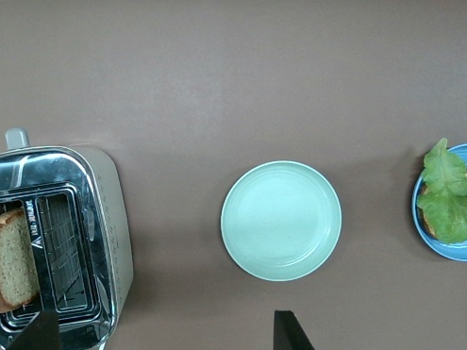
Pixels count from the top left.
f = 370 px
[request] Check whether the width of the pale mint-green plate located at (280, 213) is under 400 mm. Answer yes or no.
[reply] yes
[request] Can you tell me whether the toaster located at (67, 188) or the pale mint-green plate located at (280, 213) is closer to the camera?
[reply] The toaster, it seems.
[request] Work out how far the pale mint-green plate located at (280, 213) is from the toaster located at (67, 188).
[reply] Close to 13.8 in.
